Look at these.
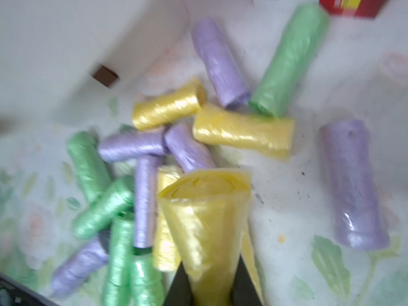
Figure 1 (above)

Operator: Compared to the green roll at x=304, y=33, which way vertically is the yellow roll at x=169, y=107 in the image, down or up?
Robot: Down.
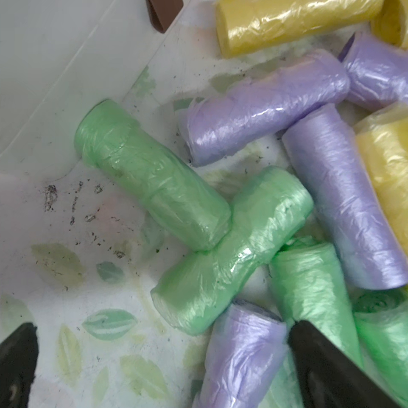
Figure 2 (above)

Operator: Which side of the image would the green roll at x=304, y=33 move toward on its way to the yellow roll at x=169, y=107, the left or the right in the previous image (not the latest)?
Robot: Left.
